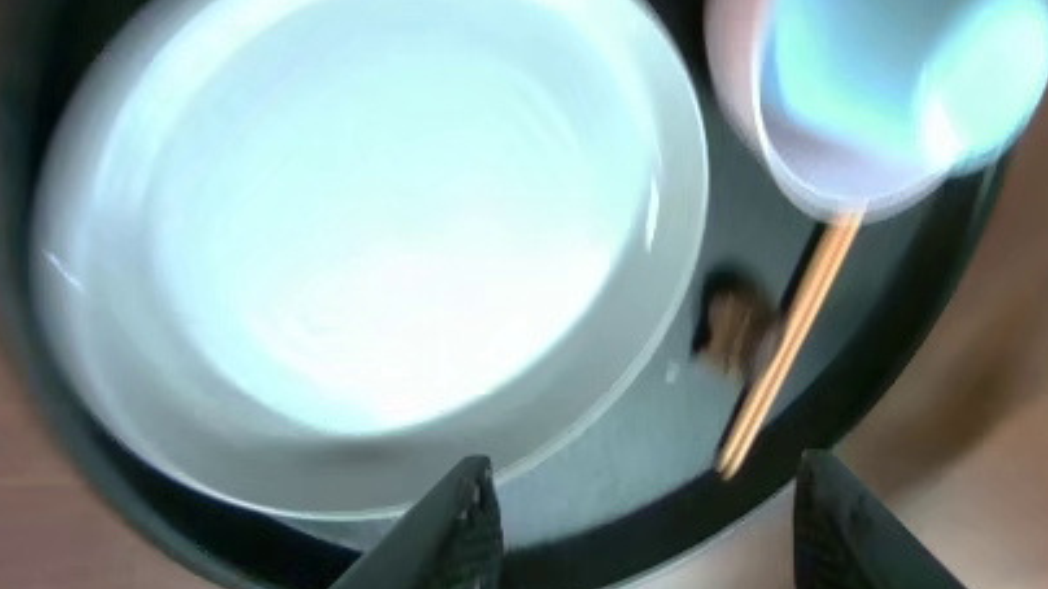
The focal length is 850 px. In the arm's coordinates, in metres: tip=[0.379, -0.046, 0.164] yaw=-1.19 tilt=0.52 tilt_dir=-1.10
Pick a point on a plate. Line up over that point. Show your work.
Plate: pixel (372, 201)
Where the gripper would land: (347, 108)
Gap right in the image ≈ 0.004 m
Gap up in the image ≈ -0.028 m
Image right, in the arm's axes = (cos(yaw), sin(yaw)) = (cos(-1.19), sin(-1.19)) = (0.372, -0.928)
Image up, in the arm's axes = (-sin(yaw), cos(yaw)) = (0.928, 0.372)
Move = gap right · image right + gap up · image up = 0.004 · (0.372, -0.928) + (-0.028) · (0.928, 0.372) = (-0.024, -0.014) m
Target = tip + move = (0.379, -0.046) + (-0.024, -0.014) = (0.355, -0.060) m
Length of the move = √((-0.024)² + (-0.014)²) = 0.028 m
Already lined up (within 0.02 m)? 0.028 ≥ 0.02, so no
